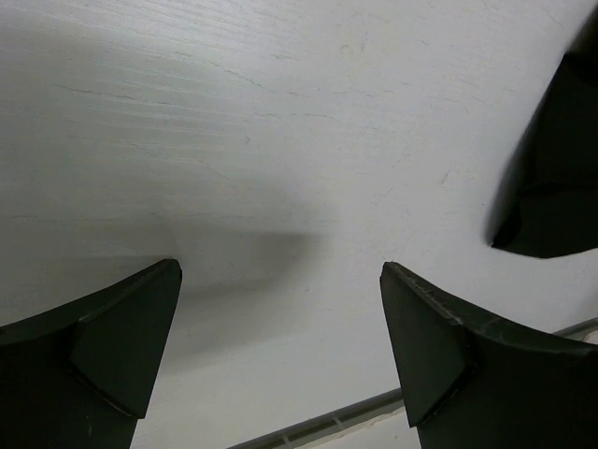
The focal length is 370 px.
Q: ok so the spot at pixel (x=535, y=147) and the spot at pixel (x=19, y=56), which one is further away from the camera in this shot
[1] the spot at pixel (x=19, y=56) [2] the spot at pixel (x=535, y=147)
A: [2] the spot at pixel (x=535, y=147)
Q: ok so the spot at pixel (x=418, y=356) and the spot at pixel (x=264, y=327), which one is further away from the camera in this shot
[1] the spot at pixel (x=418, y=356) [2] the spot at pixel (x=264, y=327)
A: [2] the spot at pixel (x=264, y=327)
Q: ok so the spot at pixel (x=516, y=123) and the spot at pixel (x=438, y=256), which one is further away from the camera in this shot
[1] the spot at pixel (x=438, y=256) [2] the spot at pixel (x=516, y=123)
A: [1] the spot at pixel (x=438, y=256)
